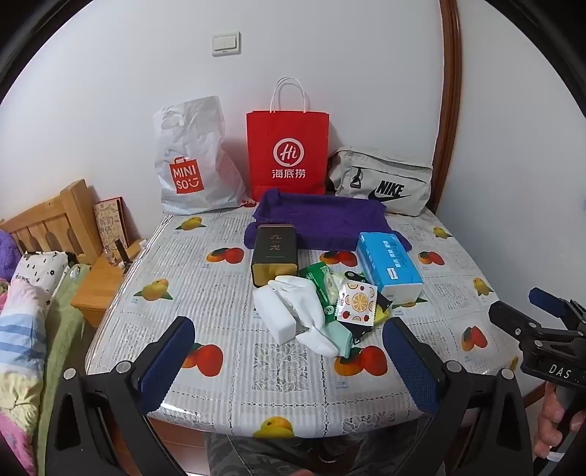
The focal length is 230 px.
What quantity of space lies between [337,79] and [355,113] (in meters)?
0.13

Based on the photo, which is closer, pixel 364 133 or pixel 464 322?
pixel 464 322

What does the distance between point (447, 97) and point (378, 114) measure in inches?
12.66

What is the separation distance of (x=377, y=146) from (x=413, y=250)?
1.380ft

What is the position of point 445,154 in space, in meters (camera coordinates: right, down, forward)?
(0.616, -0.392, 0.661)

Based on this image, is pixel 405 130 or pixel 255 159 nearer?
pixel 255 159

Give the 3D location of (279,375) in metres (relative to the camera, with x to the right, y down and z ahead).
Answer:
(-0.013, 0.167, 0.279)

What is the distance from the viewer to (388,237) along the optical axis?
0.44 m

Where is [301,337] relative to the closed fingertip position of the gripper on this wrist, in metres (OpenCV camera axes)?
(0.018, 0.087, 0.185)

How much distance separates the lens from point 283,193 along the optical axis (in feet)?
2.09

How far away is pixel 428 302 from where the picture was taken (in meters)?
0.38

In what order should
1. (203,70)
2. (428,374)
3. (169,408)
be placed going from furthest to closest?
(203,70) > (169,408) > (428,374)

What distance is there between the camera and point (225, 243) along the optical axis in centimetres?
50.7

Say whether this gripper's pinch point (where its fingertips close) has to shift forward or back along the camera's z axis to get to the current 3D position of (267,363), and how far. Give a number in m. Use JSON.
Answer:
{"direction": "forward", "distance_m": 0.163}

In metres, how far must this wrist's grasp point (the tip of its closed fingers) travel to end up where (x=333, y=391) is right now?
0.21

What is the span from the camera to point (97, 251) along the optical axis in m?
0.70

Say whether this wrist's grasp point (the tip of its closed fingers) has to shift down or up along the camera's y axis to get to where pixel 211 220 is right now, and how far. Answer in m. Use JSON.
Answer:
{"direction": "up", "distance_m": 0.127}

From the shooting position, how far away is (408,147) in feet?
2.28

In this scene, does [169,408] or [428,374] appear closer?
[428,374]

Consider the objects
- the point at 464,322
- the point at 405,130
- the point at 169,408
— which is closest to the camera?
the point at 169,408

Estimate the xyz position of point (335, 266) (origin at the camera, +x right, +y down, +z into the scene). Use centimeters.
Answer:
(9.6, 2.5, 45.9)

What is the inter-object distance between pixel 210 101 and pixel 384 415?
0.69 m

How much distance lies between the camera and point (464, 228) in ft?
2.11

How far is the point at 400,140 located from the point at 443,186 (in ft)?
0.89

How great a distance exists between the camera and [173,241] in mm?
508

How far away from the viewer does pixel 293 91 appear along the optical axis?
56.4 cm

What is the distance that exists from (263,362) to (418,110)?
0.91 metres
